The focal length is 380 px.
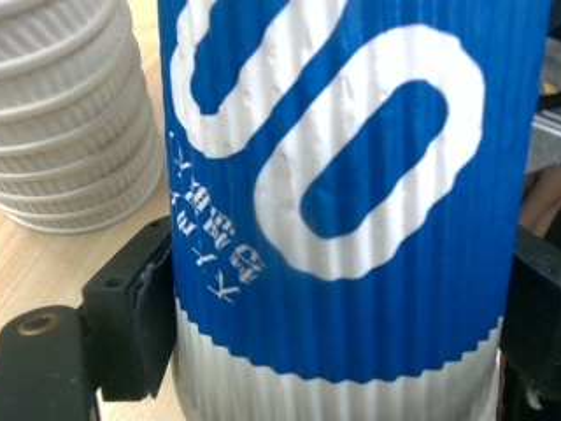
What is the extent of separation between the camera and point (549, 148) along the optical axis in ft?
4.974

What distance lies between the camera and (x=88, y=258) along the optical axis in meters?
0.170

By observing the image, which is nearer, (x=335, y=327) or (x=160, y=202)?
(x=335, y=327)

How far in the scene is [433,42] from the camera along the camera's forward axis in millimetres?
45

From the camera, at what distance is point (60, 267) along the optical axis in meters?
0.167

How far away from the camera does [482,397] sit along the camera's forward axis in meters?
0.067

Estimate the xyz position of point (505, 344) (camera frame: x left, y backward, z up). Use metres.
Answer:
(-0.045, -0.074, -0.027)

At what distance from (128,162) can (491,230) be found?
0.142 m

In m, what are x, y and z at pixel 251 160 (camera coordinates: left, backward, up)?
(0.004, -0.051, 0.007)

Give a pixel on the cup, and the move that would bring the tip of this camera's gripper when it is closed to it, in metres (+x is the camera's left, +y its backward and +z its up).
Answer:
(340, 202), offset (0.005, 0.063, 0.009)

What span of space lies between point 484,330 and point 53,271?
16.8 centimetres

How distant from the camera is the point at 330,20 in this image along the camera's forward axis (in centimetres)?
4.4

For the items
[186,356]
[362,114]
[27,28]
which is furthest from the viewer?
[27,28]

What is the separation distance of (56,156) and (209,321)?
0.101 m

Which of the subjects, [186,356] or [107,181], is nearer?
[186,356]

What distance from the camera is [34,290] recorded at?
0.528 feet

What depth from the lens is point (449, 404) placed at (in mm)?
63

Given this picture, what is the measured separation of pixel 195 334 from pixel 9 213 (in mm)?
139
